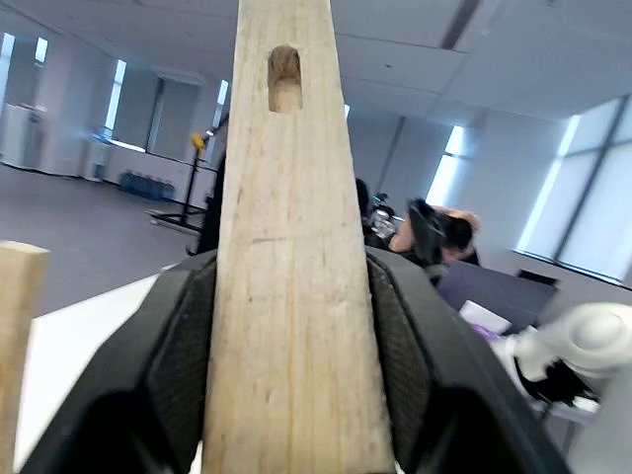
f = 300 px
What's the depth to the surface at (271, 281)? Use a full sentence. The range from the camera to the surface at (271, 281) is 7.6 cm.
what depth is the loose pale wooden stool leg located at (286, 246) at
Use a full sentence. The distance from the camera to the loose pale wooden stool leg located at (286, 246) is 8.0 cm.
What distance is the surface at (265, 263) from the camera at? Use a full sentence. Looking through the camera, the surface at (265, 263) is about 7.8 cm away.
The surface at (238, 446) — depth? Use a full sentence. The surface at (238, 446) is at a depth of 6.3 cm.
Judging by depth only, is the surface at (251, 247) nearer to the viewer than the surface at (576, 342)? yes
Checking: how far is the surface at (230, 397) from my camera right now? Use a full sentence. Relative to the camera, the surface at (230, 397) sits at a depth of 6.6 cm.
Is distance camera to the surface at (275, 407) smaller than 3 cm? no
